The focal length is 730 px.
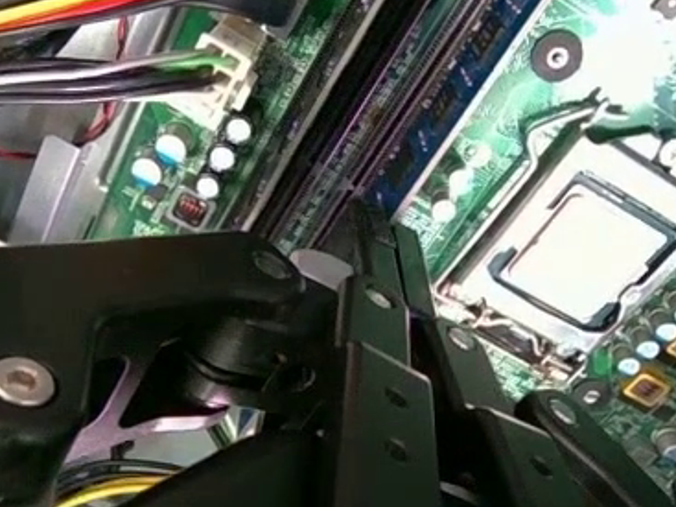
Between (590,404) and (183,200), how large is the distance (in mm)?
138

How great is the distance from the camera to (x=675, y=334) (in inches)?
8.04

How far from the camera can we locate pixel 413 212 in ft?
0.65

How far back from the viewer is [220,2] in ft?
0.44

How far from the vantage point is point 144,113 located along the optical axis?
18.9 cm

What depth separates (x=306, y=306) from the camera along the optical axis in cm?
12.4

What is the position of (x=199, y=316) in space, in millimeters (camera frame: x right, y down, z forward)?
(-20, 9, 105)

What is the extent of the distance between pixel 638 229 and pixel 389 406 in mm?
124

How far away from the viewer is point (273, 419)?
0.11 meters

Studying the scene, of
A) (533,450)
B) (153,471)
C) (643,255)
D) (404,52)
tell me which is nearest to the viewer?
(533,450)

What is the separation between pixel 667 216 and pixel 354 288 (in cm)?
10.4

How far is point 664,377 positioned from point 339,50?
0.14 metres

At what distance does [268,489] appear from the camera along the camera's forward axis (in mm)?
79

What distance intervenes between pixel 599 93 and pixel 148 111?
11.2 cm

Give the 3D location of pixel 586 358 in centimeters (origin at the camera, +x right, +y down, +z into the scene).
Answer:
(7.2, 3.1, 21.4)

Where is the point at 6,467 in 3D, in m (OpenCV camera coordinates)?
(-0.032, 0.021, 0.069)

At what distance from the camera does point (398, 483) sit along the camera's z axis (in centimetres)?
7.9

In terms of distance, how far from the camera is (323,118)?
7.11 inches

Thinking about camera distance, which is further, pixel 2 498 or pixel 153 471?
pixel 153 471

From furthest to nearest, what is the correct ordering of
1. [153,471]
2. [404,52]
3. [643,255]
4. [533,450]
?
[153,471]
[643,255]
[404,52]
[533,450]

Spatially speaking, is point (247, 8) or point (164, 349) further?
point (247, 8)

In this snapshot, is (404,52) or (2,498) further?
(404,52)

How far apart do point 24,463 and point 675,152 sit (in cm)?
16.6
